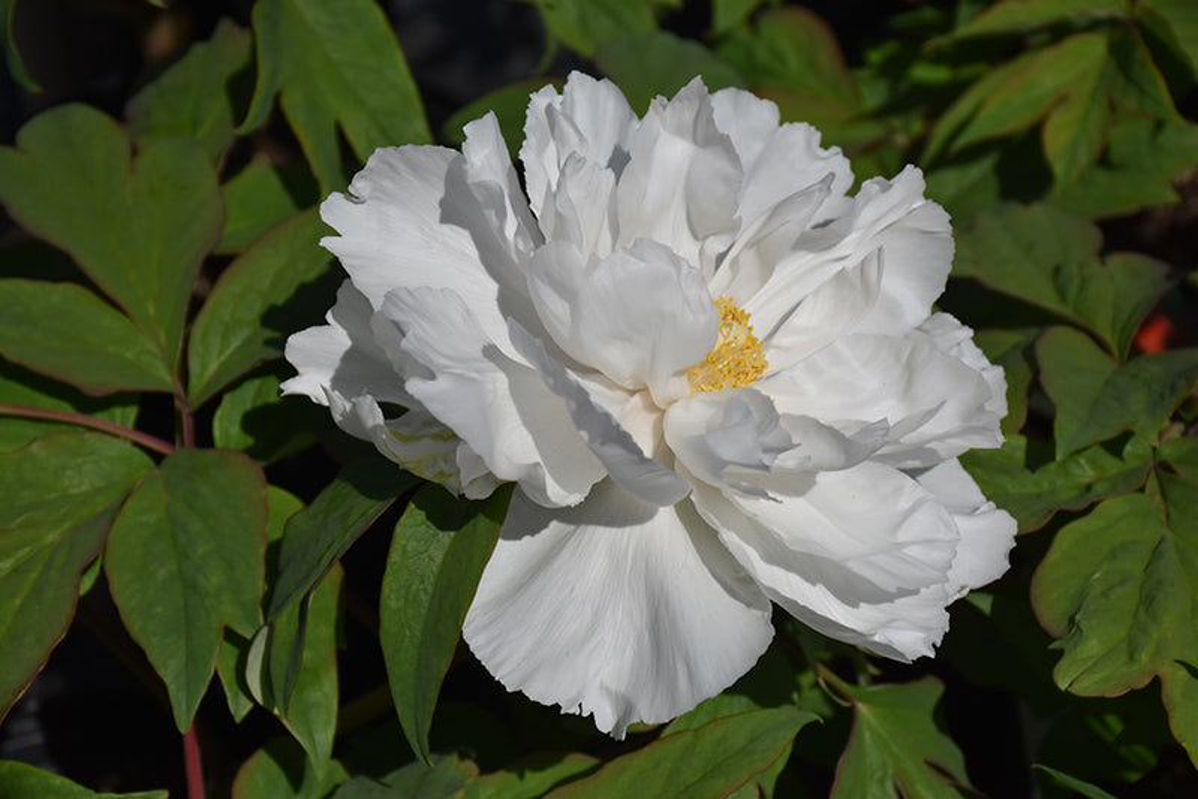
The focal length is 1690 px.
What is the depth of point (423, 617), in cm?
39.8
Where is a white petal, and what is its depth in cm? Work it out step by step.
Position in the image: (616, 611)
Edges: (478, 593), (771, 629)
Span in the image = sqrt((771 - 478)^2 + (629 - 593)^2) = 295 px
Actual span: about 6.8 cm
Distance = focal length * actual span / span in the image = 1690 * 6.8 / 295 = 39.0 cm
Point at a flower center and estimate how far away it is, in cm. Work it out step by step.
Position in the image: (730, 353)
Edges: (715, 389), (746, 311)
Span in the image = sqrt((746 - 715)^2 + (389 - 311)^2) = 84 px
Actual span: about 2.1 cm
Distance = focal length * actual span / span in the image = 1690 * 2.1 / 84 = 42.2 cm
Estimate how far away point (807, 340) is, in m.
0.42
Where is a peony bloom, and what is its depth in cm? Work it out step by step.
Position in the image: (668, 391)
Edges: (333, 199), (986, 582)
Span in the image = sqrt((986 - 333)^2 + (582 - 199)^2) = 757 px
Actual span: about 17.6 cm
Distance = focal length * actual span / span in the image = 1690 * 17.6 / 757 = 39.3 cm
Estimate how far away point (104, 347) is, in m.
0.46
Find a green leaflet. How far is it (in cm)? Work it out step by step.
Position in the image: (189, 566)
Edges: (177, 724), (204, 452)
Span in the image = sqrt((204 - 177)^2 + (724 - 452)^2) = 273 px
Actual span: about 6.7 cm
Distance = focal length * actual span / span in the image = 1690 * 6.7 / 273 = 41.5 cm
